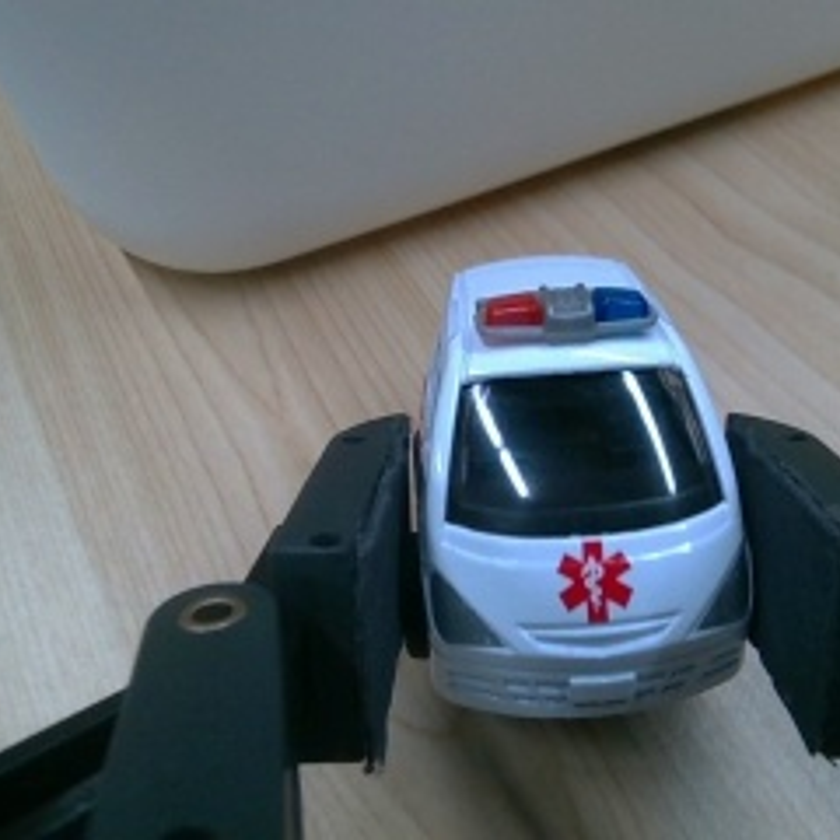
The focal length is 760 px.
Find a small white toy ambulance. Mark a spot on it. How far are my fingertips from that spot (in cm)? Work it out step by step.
Where the fingertips would meet: pixel (562, 464), depth ~ 11.2 cm
Small white toy ambulance: pixel (575, 456), depth ~ 8.0 cm
Ahead = object depth - fingertip depth = 8.0 - 11.2 = -3.2 cm
Right of the fingertips ~ -0.1 cm
Down from the fingertips ~ -0.3 cm
Distance = sqrt(ahead**2 + right**2 + down**2) = sqrt((-3.2)**2 + (-0.1)**2 + (-0.3)**2) = 3.2 cm
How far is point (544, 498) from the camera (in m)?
0.078
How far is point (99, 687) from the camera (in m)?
0.112
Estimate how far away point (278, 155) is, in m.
0.134
